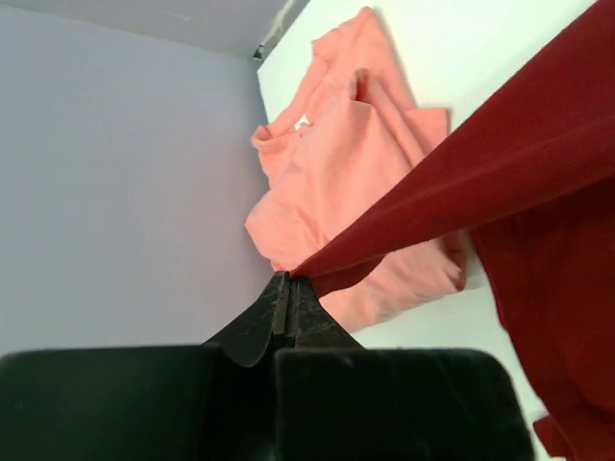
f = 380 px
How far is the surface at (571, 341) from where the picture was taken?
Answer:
23.1 cm
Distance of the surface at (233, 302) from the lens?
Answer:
44.0 cm
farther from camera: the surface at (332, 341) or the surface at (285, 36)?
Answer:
the surface at (285, 36)
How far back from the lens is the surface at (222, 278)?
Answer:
44.1 cm
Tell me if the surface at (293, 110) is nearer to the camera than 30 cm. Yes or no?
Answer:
no
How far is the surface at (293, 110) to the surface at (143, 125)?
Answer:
17.5 cm
